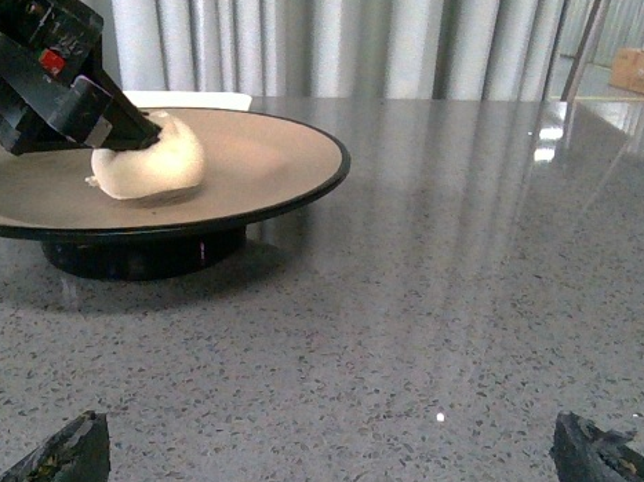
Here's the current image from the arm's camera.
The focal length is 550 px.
**Question:** Need depth of the plate located at column 272, row 165 from the camera.
**Answer:** roughly 0.323 m

**Question:** how far is the plate located at column 272, row 165 off the gripper centerline, left or right?
**Answer:** left by 0.010 m

